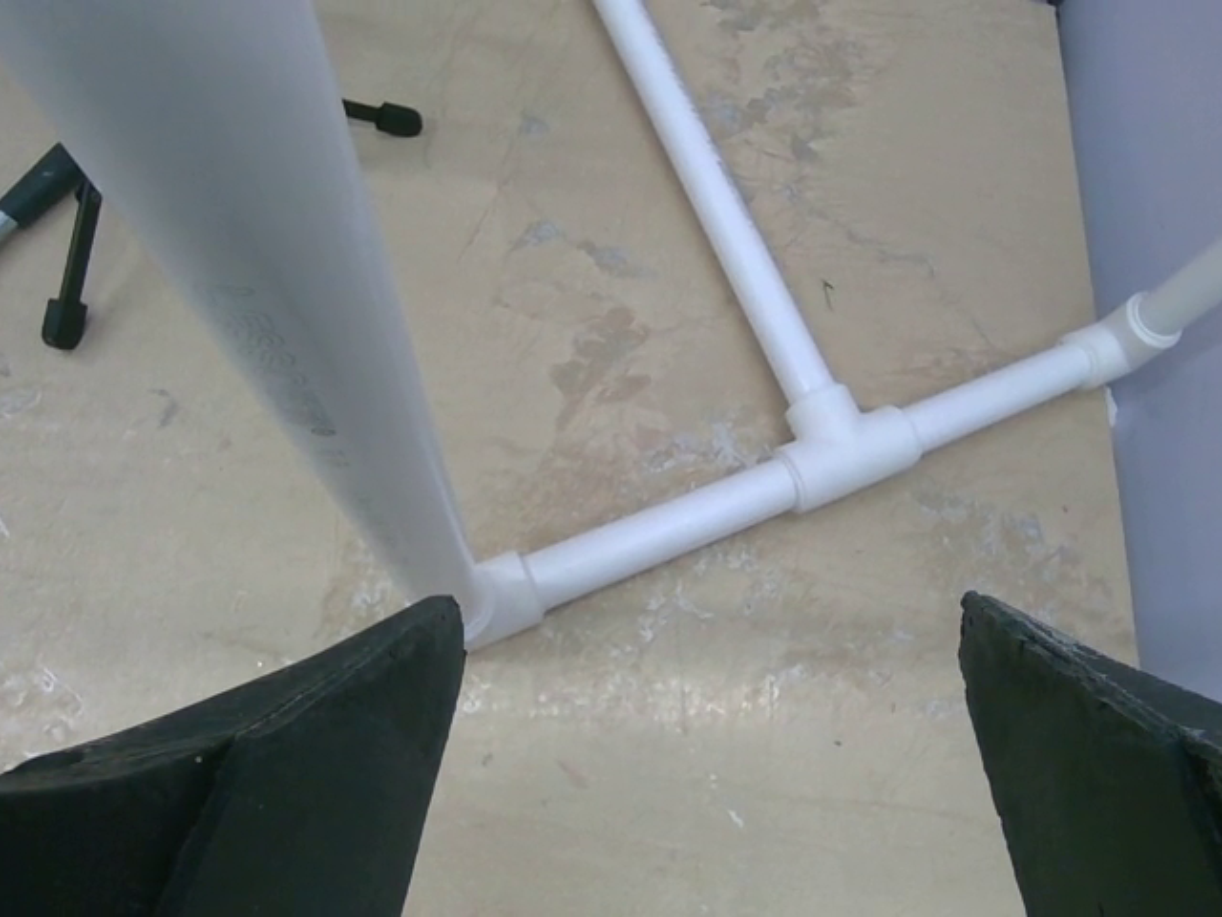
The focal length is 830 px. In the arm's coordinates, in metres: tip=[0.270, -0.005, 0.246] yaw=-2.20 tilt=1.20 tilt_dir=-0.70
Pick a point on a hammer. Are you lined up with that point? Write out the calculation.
Hammer: pixel (50, 180)
Spot straight below the gripper: (619, 723)
Error right in the image ≈ -0.274 m
Error up in the image ≈ 0.231 m
Image right, in the arm's axes = (cos(yaw), sin(yaw)) = (cos(-2.20), sin(-2.20)) = (-0.589, -0.808)
Image up, in the arm's axes = (-sin(yaw), cos(yaw)) = (0.808, -0.589)
Move = error right × image right + error up × image up = -0.274 × (-0.589, -0.808) + 0.231 × (0.808, -0.589) = (0.348, 0.085) m
New position = tip + move = (0.270, -0.005) + (0.348, 0.085) = (0.618, 0.080) m
Length of the move = √(0.348² + 0.085²) = 0.358 m
Lined up (within 0.02 m)? 0.358 ≥ 0.02, so no
